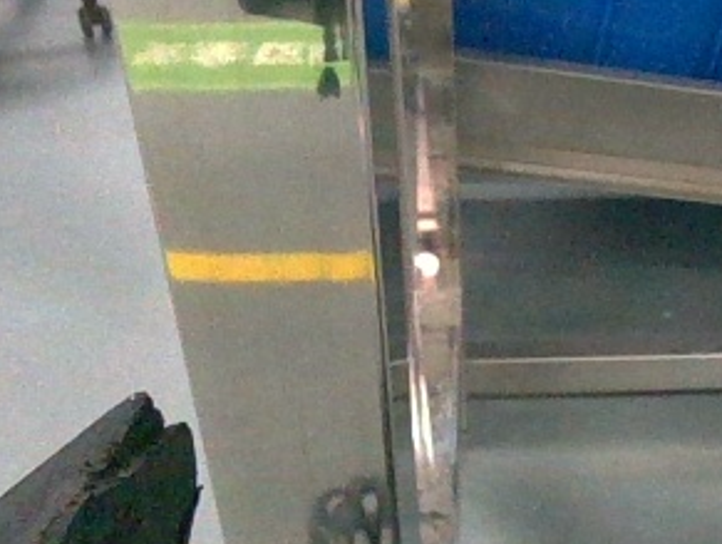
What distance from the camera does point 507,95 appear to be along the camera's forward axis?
0.80 meters

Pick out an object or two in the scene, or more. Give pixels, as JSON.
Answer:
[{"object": "shiny steel post", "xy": [254, 165]}]

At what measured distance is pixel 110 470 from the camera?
3.52 inches

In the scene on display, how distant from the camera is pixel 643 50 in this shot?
819 mm

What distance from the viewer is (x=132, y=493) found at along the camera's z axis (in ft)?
0.30

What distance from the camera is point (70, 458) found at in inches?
3.56

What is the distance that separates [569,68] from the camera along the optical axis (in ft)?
2.60
